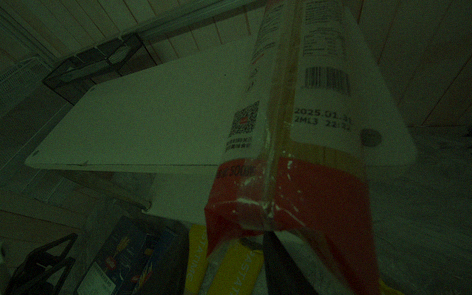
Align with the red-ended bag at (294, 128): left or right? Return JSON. {"answer": "right"}
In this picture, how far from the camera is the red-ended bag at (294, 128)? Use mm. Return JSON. {"answer_mm": 85}
